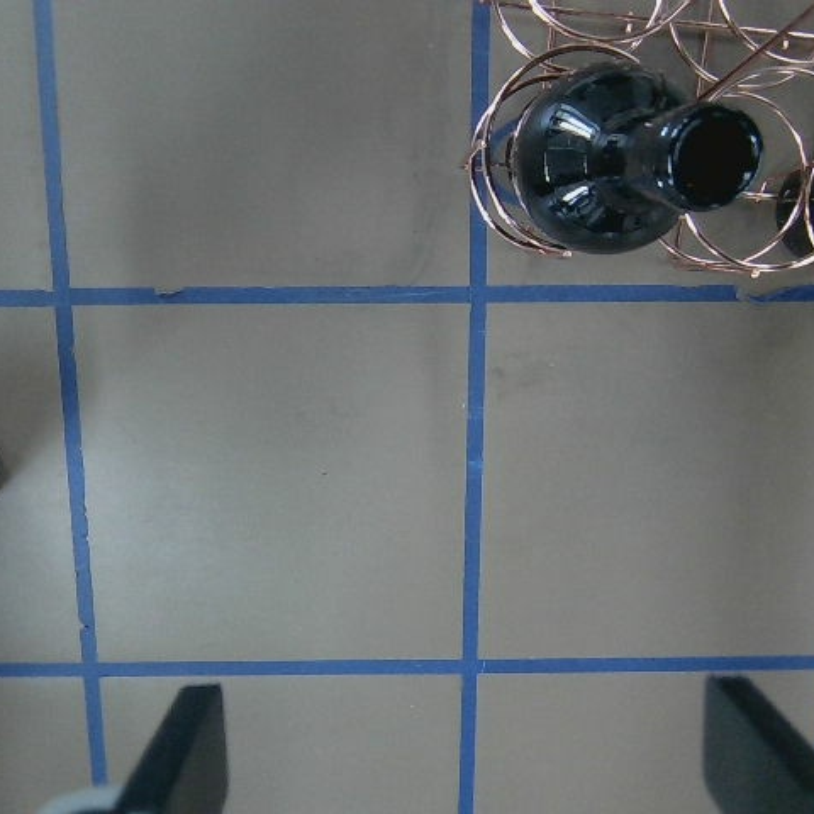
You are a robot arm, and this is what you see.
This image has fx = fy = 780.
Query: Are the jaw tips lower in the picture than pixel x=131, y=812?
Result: no
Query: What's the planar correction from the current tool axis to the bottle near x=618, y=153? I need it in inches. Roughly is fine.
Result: right 2 inches; up 5 inches
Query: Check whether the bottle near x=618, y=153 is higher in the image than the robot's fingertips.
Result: yes
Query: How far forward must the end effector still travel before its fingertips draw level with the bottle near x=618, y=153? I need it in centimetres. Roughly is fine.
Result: about 11 centimetres
